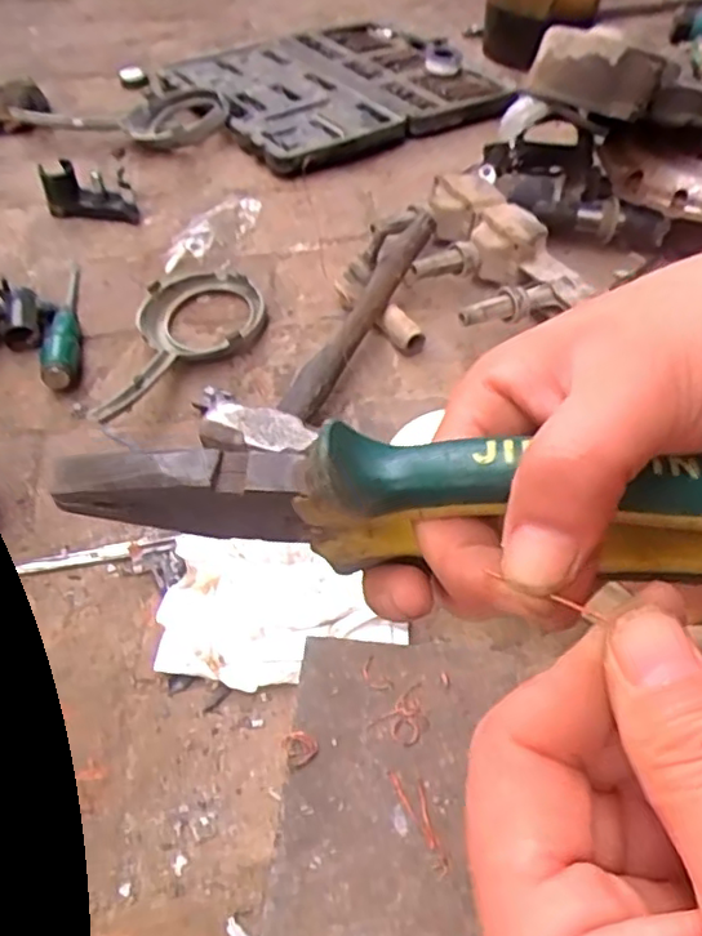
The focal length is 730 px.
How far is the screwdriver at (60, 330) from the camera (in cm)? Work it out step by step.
Opposite edges: (73, 268), (73, 390)
True span parallel to the image plane ~ 10.8 cm
Span in the image = 390 - 268 = 122 px
Depth = focal length * true span / span in the image = 730 * 10.8 / 122 = 64.6 cm
